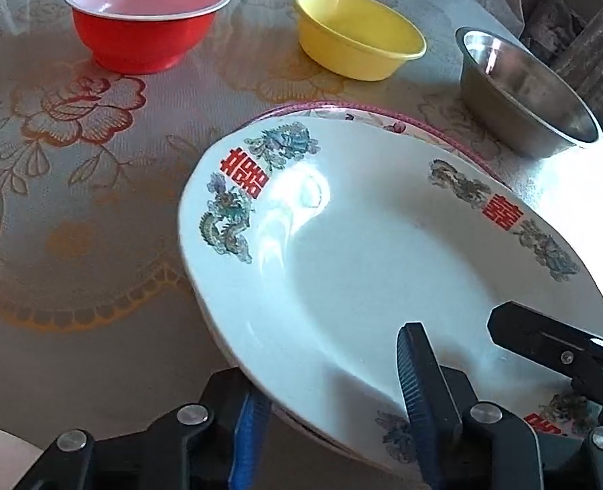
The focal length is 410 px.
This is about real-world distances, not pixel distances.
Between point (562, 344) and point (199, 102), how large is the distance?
230mm

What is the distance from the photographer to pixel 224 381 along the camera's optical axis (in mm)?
94

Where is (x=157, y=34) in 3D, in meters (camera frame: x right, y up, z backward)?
(-0.084, 0.117, -0.202)

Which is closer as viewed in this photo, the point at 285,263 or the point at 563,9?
the point at 285,263

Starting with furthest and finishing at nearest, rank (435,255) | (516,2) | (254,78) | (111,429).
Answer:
(516,2)
(254,78)
(435,255)
(111,429)

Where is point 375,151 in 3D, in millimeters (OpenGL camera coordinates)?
(36, 45, -194)

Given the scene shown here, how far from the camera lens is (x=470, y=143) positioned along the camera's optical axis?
30.4 centimetres

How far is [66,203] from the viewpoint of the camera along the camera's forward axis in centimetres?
17.4

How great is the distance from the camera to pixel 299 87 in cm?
27.6

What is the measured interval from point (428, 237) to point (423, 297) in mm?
36

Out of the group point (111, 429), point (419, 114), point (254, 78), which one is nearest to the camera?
point (111, 429)

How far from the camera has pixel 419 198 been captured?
0.658 ft

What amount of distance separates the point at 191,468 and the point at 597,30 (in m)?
2.542

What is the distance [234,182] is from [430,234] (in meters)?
0.101

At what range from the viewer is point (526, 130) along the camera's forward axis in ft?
0.944

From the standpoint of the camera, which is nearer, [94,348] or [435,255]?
[94,348]

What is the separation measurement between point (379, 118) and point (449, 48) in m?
0.292

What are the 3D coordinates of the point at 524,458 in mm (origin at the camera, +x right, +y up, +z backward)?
(40, -40, -60)

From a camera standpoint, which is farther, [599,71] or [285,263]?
[599,71]

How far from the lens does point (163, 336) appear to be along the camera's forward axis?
0.513 ft

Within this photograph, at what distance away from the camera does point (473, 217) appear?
0.202 metres

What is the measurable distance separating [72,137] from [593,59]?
2500 mm

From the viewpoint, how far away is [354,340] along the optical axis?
0.482ft
